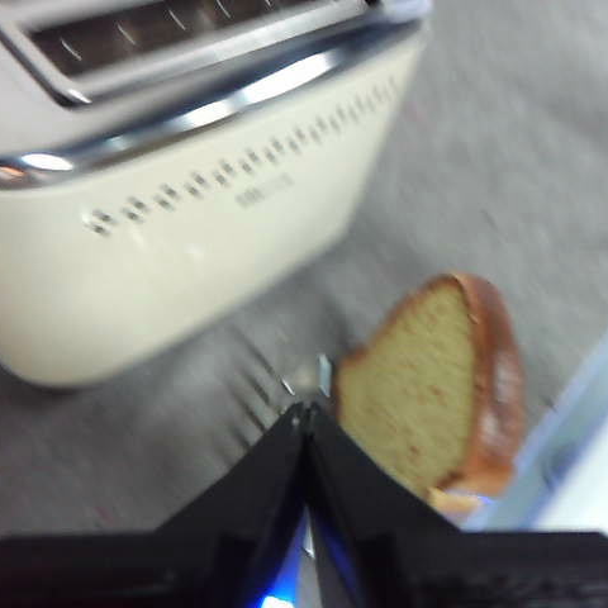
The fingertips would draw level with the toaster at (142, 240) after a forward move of 11.1 cm.
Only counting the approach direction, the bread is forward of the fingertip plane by 10.9 cm.
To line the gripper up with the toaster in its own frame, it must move 1.5 cm up.
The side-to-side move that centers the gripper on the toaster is 6.5 cm left.
